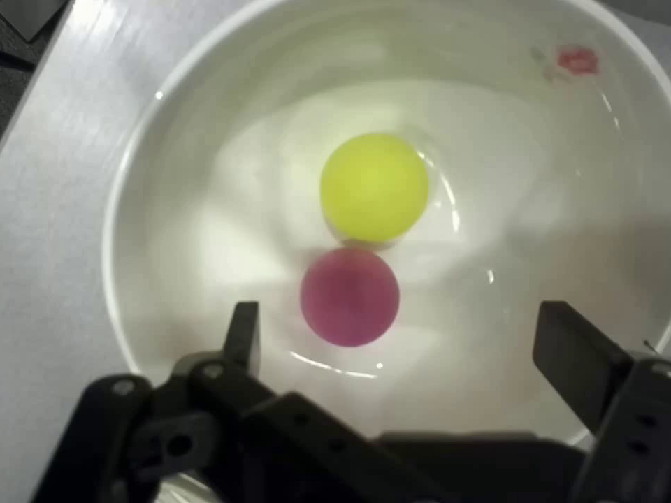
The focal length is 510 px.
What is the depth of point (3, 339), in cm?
24.8
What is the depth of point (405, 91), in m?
0.19
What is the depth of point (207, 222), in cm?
19.7
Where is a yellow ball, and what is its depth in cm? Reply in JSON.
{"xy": [374, 188], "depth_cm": 17.3}
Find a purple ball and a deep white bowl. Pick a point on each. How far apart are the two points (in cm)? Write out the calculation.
Purple ball: at (349, 297), depth ≈ 19.8 cm
Deep white bowl: at (546, 140), depth ≈ 17.9 cm
Gap across the image ≈ 8.7 cm
Depth gap = 19.8 − 17.9 = 1.9 cm
Distance = √(gap across the image² + depth gap²) = √(8.7² + 1.9²) = 8.9 cm
